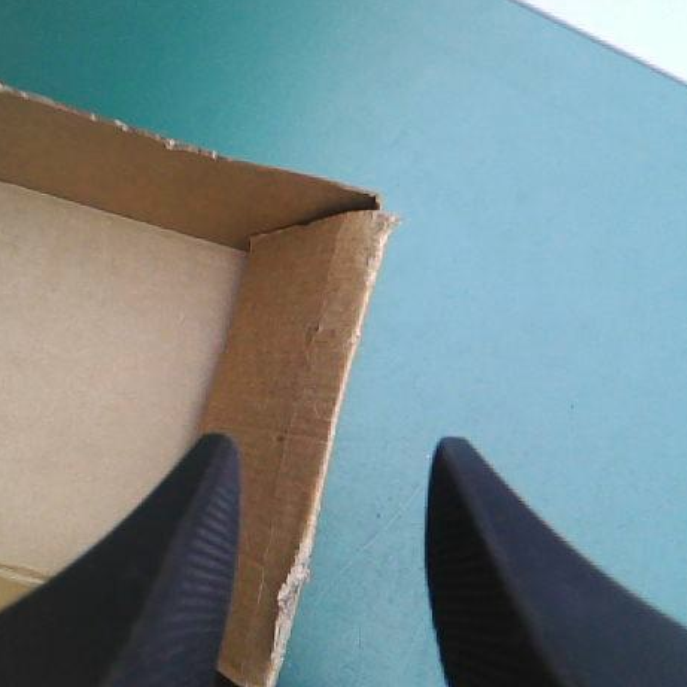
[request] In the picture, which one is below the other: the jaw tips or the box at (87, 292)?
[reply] the jaw tips
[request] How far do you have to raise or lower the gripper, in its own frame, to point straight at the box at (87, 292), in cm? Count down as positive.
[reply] 5.3
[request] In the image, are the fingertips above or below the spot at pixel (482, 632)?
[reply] above
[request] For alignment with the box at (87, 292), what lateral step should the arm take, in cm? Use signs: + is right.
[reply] -11.9
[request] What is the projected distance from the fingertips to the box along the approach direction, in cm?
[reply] 23.3
